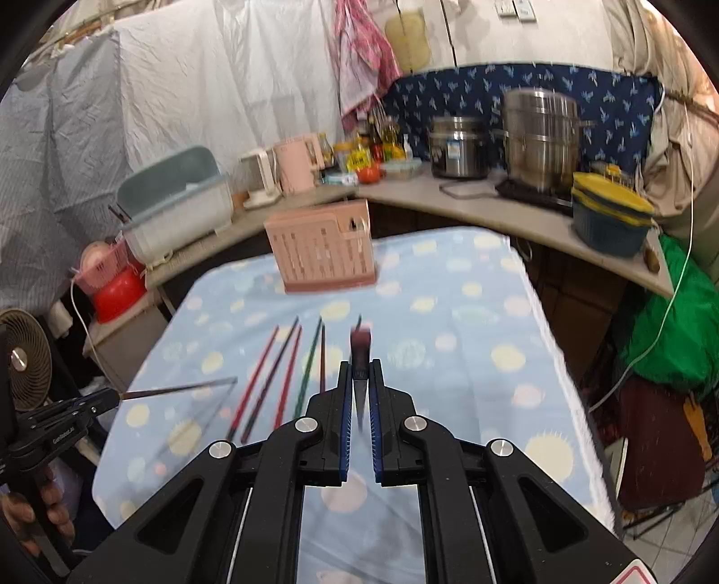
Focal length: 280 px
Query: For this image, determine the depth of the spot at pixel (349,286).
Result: Approx. 52.2 cm
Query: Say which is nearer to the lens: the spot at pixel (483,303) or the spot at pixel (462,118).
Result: The spot at pixel (483,303)
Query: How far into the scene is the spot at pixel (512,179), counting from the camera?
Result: Approx. 75.8 cm
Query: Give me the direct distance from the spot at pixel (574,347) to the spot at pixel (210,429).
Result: Approx. 100.6 cm
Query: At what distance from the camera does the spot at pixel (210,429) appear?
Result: Approx. 31.3 cm
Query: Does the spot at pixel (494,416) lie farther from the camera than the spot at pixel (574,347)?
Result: No
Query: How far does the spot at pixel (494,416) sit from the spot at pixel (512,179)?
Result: Approx. 80.4 cm
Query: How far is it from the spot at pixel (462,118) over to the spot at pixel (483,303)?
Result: Approx. 82.0 cm
